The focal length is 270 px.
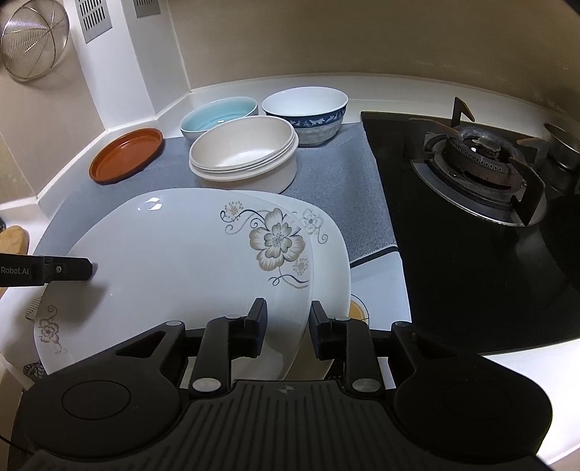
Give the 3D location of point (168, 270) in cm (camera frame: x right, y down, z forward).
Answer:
(-8.9, 2.3, 19.2)

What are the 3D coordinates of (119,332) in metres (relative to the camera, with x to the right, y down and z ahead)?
(-0.123, 0.068, 0.164)

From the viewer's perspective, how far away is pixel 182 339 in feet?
0.26

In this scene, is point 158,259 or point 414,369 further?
point 158,259

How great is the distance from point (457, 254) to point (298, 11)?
489 millimetres

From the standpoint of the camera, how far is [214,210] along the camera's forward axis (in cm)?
20.3

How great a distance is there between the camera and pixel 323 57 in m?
0.44

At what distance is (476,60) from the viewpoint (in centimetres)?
35.2

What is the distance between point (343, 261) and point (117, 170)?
412 millimetres

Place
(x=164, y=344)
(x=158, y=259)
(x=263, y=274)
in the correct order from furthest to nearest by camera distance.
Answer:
1. (x=158, y=259)
2. (x=263, y=274)
3. (x=164, y=344)

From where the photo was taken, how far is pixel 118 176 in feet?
1.17

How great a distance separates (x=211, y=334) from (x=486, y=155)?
34.1cm

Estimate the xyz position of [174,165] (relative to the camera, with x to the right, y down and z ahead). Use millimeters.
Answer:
(-166, -112, 371)

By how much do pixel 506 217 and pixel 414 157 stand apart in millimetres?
133

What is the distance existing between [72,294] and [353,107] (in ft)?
1.66

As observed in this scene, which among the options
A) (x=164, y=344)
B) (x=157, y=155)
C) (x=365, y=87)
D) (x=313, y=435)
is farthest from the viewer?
(x=365, y=87)

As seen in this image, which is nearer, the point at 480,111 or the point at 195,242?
the point at 195,242

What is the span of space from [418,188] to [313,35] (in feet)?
1.22

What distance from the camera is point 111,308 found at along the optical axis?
0.17 meters

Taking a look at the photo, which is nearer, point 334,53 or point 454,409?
point 454,409

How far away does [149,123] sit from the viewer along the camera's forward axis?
0.43 m

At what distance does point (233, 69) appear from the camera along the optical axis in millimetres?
479

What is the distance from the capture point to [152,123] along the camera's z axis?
43.5cm
